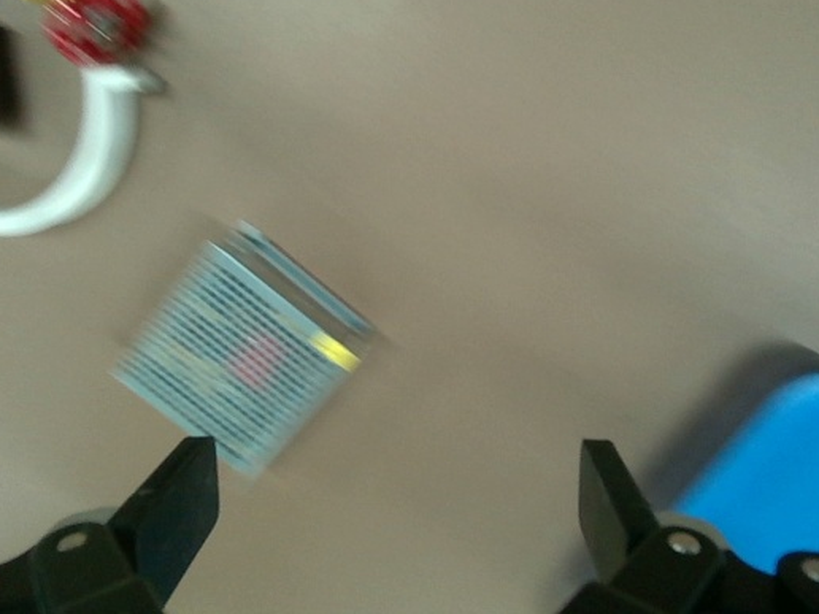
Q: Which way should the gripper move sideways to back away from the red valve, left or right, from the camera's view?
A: right
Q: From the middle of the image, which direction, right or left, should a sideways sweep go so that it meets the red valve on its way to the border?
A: left
